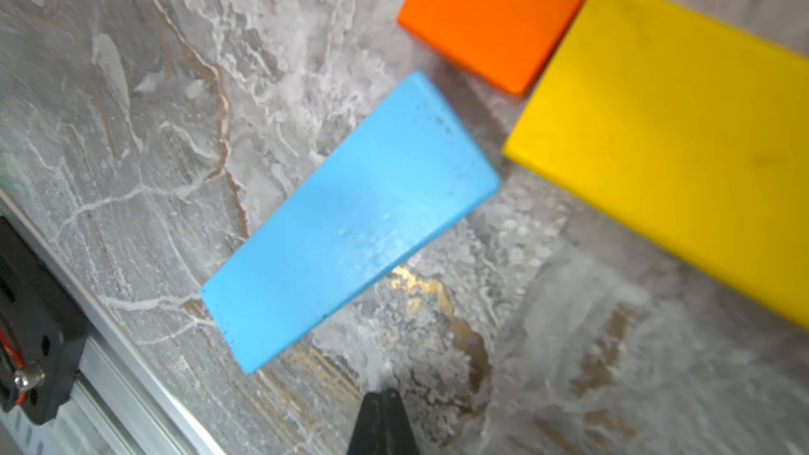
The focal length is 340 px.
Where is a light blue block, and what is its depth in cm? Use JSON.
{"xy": [408, 174], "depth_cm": 7.1}
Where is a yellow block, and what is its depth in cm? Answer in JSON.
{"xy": [719, 140], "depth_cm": 5.1}
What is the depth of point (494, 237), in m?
0.079
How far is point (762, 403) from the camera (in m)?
0.065
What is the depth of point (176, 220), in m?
0.120
